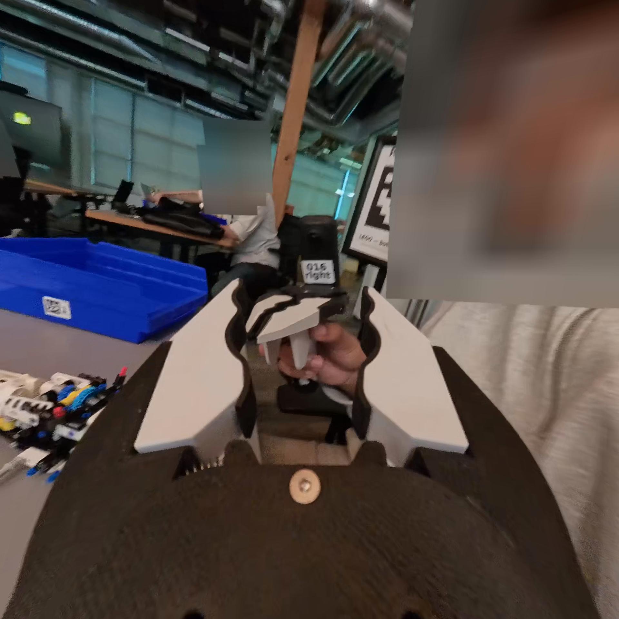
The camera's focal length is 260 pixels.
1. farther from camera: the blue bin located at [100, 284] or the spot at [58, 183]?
the spot at [58, 183]
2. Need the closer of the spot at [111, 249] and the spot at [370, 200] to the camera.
the spot at [111, 249]
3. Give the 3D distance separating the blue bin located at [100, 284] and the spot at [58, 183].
around 262.2 inches
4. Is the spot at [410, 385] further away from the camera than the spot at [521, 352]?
no
